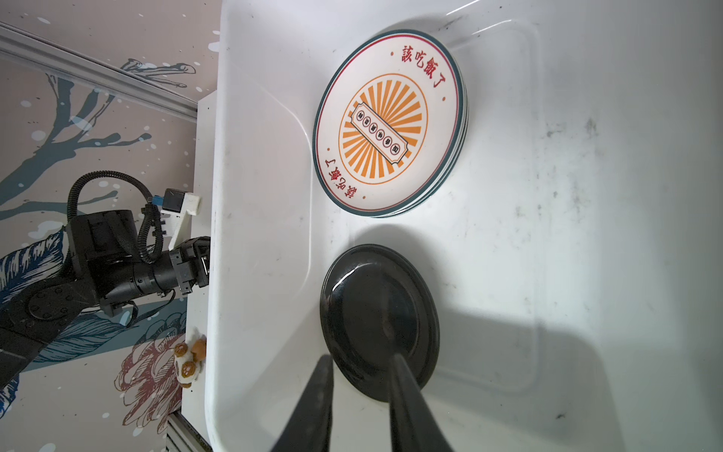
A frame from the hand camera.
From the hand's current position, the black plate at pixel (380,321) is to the right.
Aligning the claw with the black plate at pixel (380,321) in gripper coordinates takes 2.4 centimetres to the right and 12.9 centimetres down.
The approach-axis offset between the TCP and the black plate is 14.2 centimetres.
